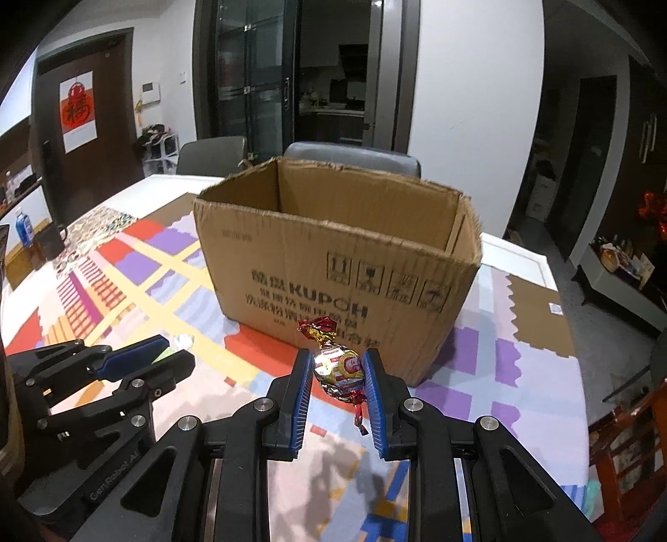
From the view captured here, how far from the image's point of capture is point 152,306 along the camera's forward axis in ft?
0.98

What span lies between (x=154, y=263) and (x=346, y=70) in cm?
375.6

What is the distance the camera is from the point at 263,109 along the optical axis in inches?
54.19

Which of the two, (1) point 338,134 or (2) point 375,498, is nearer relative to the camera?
(2) point 375,498

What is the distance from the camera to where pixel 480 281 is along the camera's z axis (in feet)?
1.21

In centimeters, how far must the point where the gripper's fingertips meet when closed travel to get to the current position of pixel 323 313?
8.1

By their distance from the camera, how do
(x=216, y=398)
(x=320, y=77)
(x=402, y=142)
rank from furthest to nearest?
(x=320, y=77)
(x=402, y=142)
(x=216, y=398)

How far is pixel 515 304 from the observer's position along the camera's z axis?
1.083ft

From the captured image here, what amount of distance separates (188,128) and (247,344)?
2.13 meters

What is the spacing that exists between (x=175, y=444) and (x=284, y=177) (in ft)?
1.03

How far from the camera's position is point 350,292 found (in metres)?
0.18

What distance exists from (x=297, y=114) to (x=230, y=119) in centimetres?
57.9

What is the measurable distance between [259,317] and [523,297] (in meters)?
0.40

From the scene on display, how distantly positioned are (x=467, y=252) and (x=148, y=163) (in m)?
2.45

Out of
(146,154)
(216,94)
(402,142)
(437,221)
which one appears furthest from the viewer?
(146,154)

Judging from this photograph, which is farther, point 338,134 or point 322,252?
point 338,134

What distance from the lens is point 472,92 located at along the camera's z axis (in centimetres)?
78.7

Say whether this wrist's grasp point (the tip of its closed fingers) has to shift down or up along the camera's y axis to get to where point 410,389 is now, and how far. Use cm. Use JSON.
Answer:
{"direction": "down", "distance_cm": 6.5}

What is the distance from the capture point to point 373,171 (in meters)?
0.26

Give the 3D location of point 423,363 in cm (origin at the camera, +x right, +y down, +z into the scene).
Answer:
(7.2, 6.4, 20.0)

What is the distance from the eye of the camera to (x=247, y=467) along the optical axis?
0.166ft

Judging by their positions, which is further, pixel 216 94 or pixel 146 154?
pixel 146 154

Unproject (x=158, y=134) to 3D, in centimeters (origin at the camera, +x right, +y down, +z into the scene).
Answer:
(-146.4, -124.0, 143.6)

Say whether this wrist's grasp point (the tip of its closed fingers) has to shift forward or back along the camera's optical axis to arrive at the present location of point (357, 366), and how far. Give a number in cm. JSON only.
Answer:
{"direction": "back", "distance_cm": 1.8}

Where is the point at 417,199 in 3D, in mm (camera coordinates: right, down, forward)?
(88, -95, 260)

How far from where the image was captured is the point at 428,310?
16.3 centimetres

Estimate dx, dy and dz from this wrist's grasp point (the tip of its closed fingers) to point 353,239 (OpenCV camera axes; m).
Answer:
(0.008, -0.065, 0.024)
